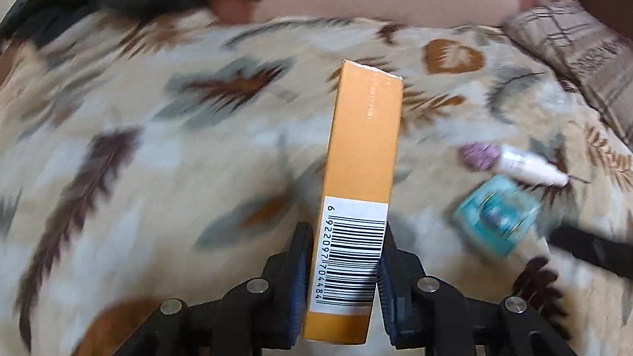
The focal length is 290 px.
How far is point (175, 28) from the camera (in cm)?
38.1
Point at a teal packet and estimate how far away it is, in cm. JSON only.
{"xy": [500, 212], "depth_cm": 20.6}
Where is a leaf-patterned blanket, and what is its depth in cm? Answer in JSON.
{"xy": [150, 161], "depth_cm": 20.8}
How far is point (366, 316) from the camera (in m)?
0.093
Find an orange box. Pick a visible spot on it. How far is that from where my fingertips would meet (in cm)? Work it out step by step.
Where the fingertips would meet: pixel (342, 230), depth ≈ 13.1 cm
Orange box: pixel (359, 174), depth ≈ 9.6 cm
Ahead = object depth - fingertip depth = 9.6 - 13.1 = -3.5 cm
Right of the fingertips ≈ 0.5 cm
Down from the fingertips ≈ -2.8 cm
Straight-line distance = √(ahead² + right² + down²) = √((-3.5)² + 0.5² + (-2.8)²) = 4.5 cm
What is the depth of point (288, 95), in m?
0.293
